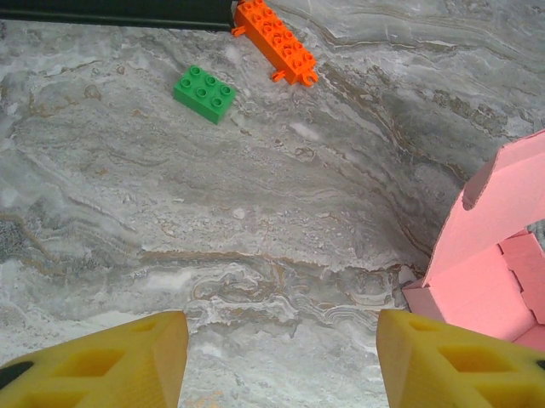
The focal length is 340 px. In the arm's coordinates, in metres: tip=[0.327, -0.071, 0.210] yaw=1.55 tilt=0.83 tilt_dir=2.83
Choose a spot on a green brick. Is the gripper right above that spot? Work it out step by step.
Green brick: pixel (206, 92)
Where the gripper would land: (210, 324)
Offset right in the picture ≈ -0.019 m
Offset up in the picture ≈ 0.199 m
Picture right, in the arm's axes = (cos(yaw), sin(yaw)) = (cos(1.55), sin(1.55)) = (0.021, 1.000)
Picture up, in the arm's axes = (-sin(yaw), cos(yaw)) = (-1.000, 0.021)
Move = offset right × picture right + offset up × picture up = -0.019 × (0.021, 1.000) + 0.199 × (-1.000, 0.021) = (-0.199, -0.015) m
Goal = tip + move = (0.327, -0.071) + (-0.199, -0.015) = (0.128, -0.086) m
Distance to move = √((-0.199)² + (-0.015)²) = 0.200 m
Lined up (within 0.02 m)? 0.200 ≥ 0.02, so no
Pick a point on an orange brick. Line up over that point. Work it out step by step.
Orange brick: pixel (276, 41)
Where the gripper would land: (210, 324)
Offset right in the picture ≈ 0.046 m
Offset up in the picture ≈ 0.277 m
Picture right, in the arm's axes = (cos(yaw), sin(yaw)) = (cos(1.55), sin(1.55)) = (0.021, 1.000)
Picture up, in the arm's axes = (-sin(yaw), cos(yaw)) = (-1.000, 0.021)
Move = offset right × picture right + offset up × picture up = 0.046 × (0.021, 1.000) + 0.277 × (-1.000, 0.021) = (-0.276, 0.052) m
Goal = tip + move = (0.327, -0.071) + (-0.276, 0.052) = (0.051, -0.019) m
Distance to move = √((-0.276)² + 0.052²) = 0.281 m
Lined up to begin with (within 0.02 m)? 0.281 ≥ 0.02, so no
